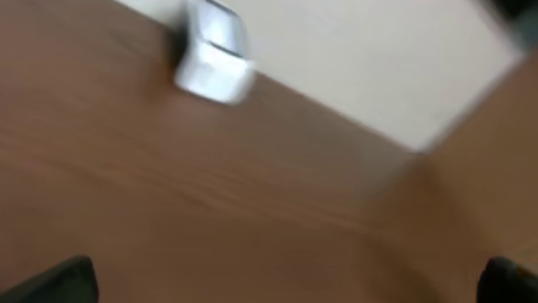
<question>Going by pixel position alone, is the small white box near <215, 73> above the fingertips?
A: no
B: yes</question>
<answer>B</answer>
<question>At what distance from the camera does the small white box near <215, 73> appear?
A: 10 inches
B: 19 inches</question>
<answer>B</answer>
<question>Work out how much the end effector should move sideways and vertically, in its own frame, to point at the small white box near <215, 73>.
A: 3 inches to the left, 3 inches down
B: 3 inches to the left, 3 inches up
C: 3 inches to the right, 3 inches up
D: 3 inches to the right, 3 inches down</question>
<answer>A</answer>
